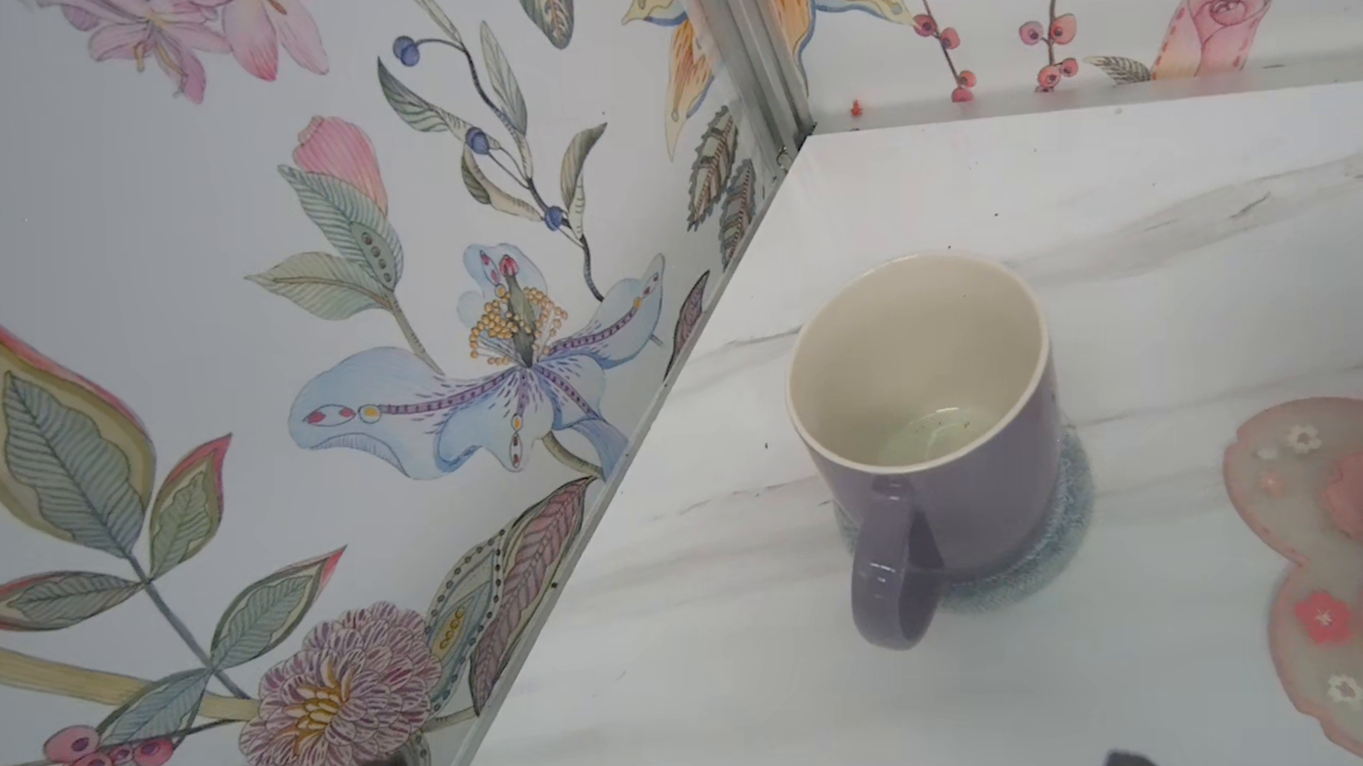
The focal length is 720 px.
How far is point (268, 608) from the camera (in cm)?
30.0
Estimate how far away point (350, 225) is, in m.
0.312
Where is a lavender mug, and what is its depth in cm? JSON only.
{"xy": [918, 371], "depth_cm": 29.0}
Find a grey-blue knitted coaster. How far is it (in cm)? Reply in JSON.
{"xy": [1003, 588], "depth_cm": 26.9}
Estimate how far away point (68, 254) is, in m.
0.238
